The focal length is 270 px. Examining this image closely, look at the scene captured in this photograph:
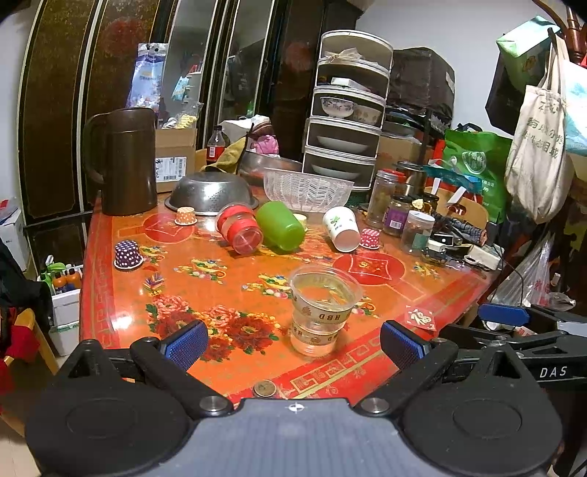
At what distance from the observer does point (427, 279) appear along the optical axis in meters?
0.482

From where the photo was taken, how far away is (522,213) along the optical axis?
80.0cm

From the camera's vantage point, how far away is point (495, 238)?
0.628 metres

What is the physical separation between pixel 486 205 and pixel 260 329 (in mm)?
1060

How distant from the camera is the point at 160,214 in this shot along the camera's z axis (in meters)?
0.595

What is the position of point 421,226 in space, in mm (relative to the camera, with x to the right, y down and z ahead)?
(279, -74, 544)

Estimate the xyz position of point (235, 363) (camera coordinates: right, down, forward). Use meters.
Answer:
(-0.059, 0.106, 0.260)

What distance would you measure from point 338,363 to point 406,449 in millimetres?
250

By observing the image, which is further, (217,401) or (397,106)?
(397,106)

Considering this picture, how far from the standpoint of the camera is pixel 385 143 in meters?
1.130

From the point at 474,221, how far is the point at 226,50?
139.0 cm

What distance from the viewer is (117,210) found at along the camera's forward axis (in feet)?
1.814

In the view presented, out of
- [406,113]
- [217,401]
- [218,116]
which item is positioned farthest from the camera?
[218,116]

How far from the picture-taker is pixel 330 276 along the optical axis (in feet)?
0.986

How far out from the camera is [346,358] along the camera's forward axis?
0.947 ft

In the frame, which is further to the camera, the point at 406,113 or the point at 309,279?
the point at 406,113

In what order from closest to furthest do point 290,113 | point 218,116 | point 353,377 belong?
point 353,377 → point 218,116 → point 290,113

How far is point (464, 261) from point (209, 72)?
4.381ft

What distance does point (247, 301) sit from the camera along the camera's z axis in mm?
356

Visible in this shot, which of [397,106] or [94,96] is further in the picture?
[397,106]

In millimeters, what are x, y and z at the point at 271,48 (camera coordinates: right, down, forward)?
(-117, -1135, 1144)

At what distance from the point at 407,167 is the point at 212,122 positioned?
0.965 m

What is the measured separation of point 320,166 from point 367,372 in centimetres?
71.0
